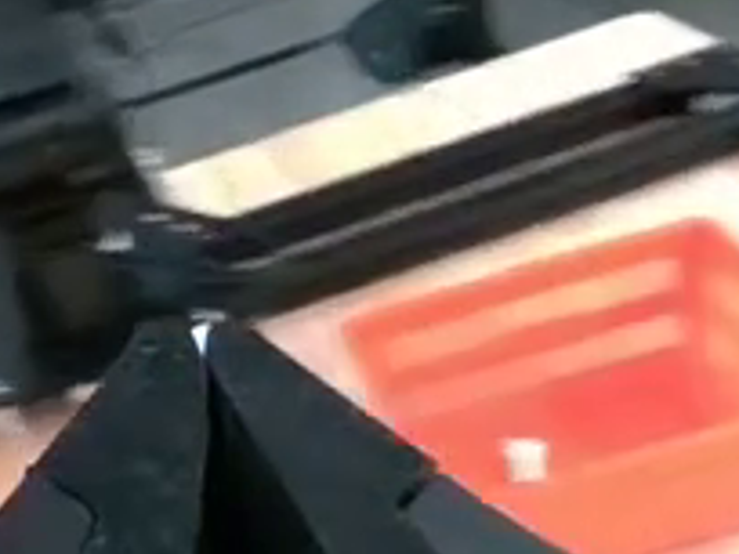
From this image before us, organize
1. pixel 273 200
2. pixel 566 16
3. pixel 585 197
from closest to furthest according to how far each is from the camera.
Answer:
pixel 585 197 → pixel 273 200 → pixel 566 16

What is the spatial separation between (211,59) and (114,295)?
2503 millimetres

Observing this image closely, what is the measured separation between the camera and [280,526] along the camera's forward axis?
0.076 meters

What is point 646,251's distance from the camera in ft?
1.625

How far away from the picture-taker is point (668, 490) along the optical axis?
0.419 m

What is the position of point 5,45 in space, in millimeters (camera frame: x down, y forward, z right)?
(-99, 482, -155)

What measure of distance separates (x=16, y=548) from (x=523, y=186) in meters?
0.566

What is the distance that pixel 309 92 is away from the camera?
8.856 feet

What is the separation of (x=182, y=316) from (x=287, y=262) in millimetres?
64

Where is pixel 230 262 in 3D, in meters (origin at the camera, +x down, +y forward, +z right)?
(-0.007, 0.598, -0.071)

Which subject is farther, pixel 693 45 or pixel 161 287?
pixel 693 45

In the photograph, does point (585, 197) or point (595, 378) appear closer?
point (595, 378)

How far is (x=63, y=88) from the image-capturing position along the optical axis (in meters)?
0.491

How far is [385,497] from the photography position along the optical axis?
0.074 meters

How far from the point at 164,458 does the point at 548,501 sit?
347mm

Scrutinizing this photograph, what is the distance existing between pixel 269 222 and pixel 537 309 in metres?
0.180

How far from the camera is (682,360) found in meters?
0.507

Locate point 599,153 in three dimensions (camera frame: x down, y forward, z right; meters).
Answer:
(-0.064, 0.633, 0.112)

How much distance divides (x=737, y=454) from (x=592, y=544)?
0.180ft

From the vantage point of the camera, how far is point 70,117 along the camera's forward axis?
0.487m

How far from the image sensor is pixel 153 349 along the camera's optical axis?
97mm

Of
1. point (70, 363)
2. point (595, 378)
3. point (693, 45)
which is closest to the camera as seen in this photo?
point (595, 378)

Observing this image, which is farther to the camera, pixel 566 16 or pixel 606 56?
pixel 566 16
